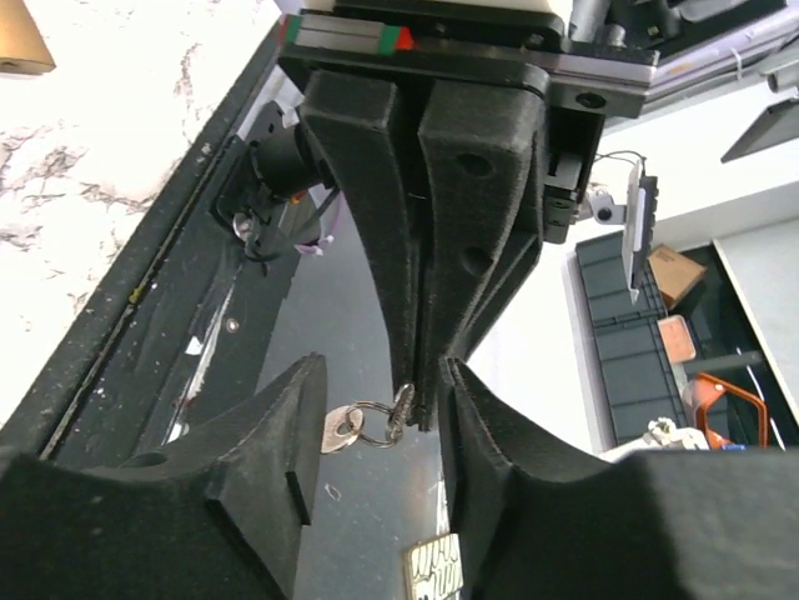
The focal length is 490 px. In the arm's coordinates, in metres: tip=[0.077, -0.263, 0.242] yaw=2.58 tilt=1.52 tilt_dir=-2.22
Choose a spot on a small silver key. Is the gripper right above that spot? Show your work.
Small silver key: pixel (342, 430)
Spot straight below the gripper: left of the picture
Gap right in the picture ≈ 0.009 m
Gap up in the picture ≈ -0.013 m
Picture right, in the arm's axes = (cos(yaw), sin(yaw)) = (cos(2.58), sin(2.58)) = (-0.846, 0.533)
Picture up, in the arm's axes = (-sin(yaw), cos(yaw)) = (-0.533, -0.846)
Move = gap right * picture right + gap up * picture up = 0.009 * (-0.846, 0.533) + (-0.013) * (-0.533, -0.846) = (-0.001, 0.016) m
Target = tip + move = (0.077, -0.263) + (-0.001, 0.016) = (0.076, -0.247) m
Distance to move = sqrt((-0.001)^2 + 0.016^2) = 0.016 m
Lined up (within 0.02 m)? 0.016 < 0.02, so yes
